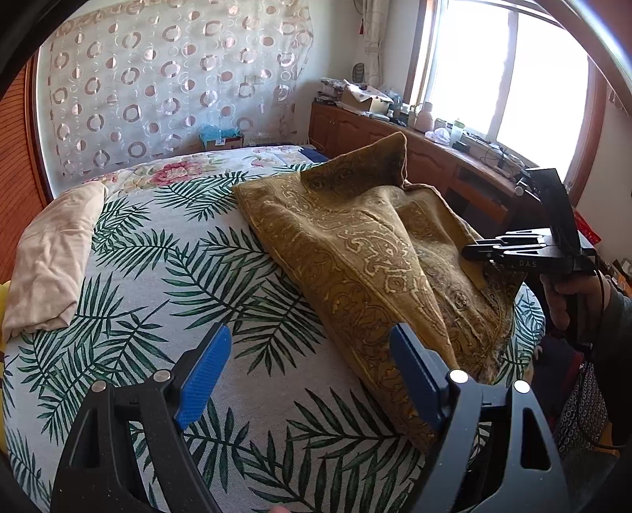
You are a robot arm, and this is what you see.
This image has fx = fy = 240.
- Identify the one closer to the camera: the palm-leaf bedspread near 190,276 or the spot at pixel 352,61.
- The palm-leaf bedspread near 190,276, I think.
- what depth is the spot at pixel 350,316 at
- Somewhere near 16.2 cm.
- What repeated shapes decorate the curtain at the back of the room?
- Rings and dots
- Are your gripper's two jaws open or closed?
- The two jaws are open, with a wide gap between them.
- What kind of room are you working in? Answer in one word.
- Bedroom
